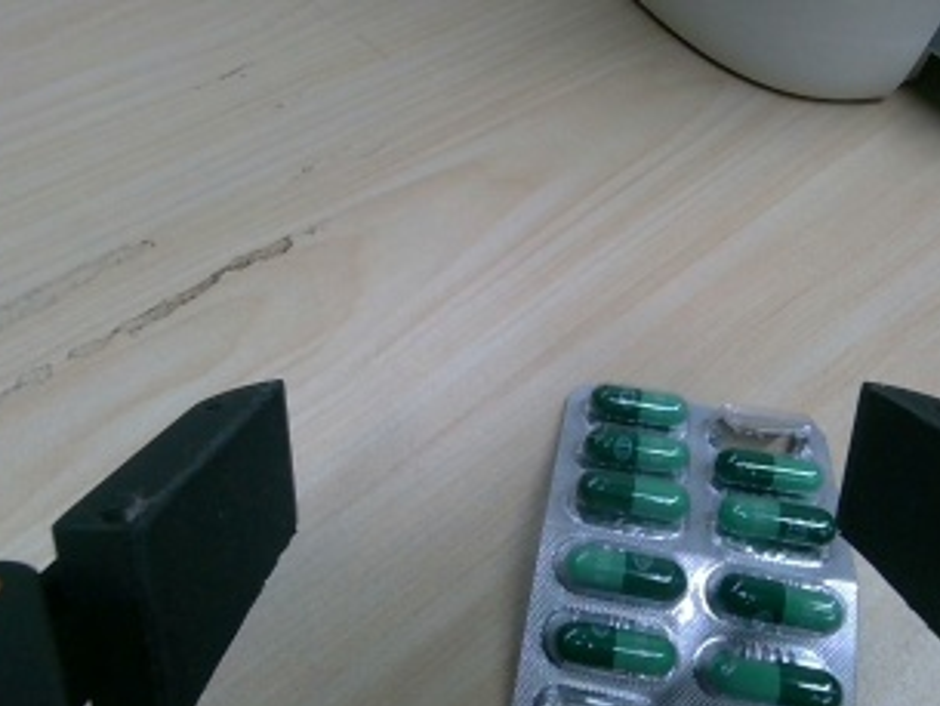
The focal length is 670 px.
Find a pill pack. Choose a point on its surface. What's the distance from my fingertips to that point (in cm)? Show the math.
Where the fingertips would meet: at (565, 414), depth ≈ 11.4 cm
Pill pack: at (691, 627), depth ≈ 12.4 cm
Ahead = object depth - fingertip depth = 12.4 - 11.4 = 1.0 cm
Right of the fingertips ≈ 2.5 cm
Down from the fingertips ≈ 4.0 cm
Straight-line distance = √(ahead² + right² + down²) = √(1.0² + 2.5² + 4.0²) = 4.8 cm
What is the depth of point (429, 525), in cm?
14.2
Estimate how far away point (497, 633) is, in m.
0.130
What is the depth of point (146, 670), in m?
0.064
